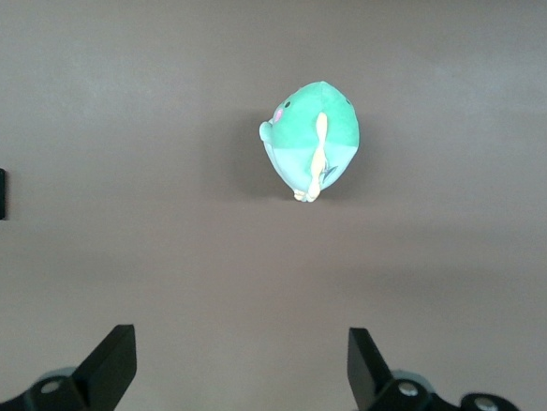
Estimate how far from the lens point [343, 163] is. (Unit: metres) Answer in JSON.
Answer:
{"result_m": 0.408}
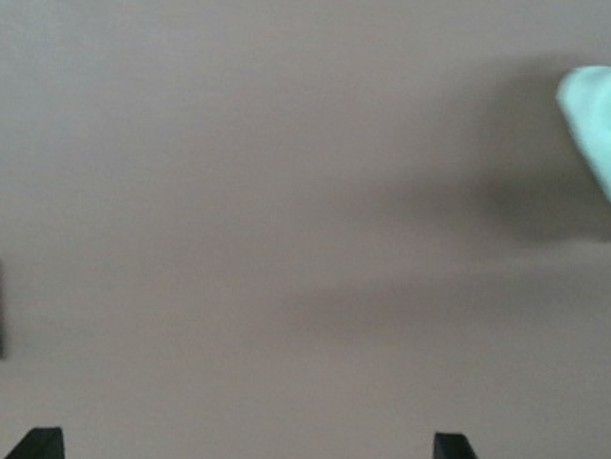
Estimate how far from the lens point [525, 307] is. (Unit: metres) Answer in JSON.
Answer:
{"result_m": 0.476}
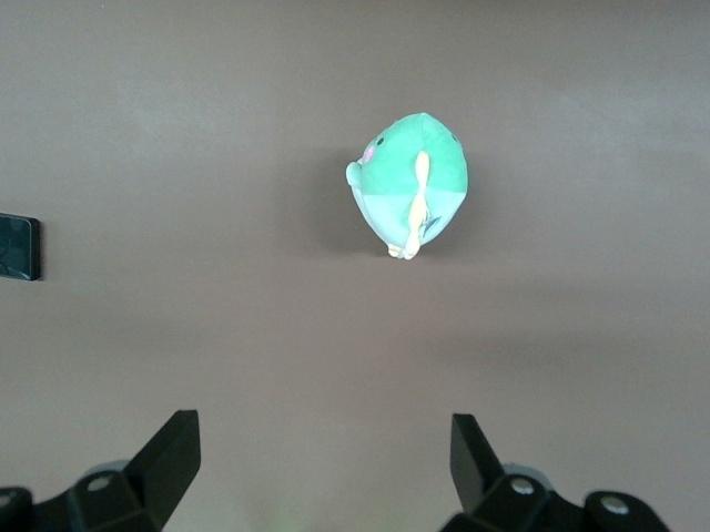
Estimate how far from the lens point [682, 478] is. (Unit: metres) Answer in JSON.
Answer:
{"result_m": 0.628}
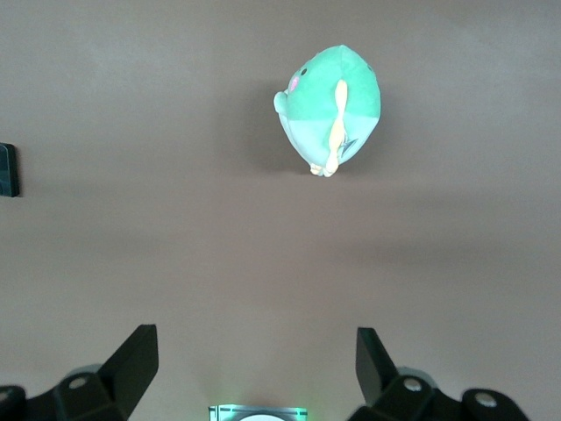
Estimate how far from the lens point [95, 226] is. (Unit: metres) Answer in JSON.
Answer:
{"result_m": 0.569}
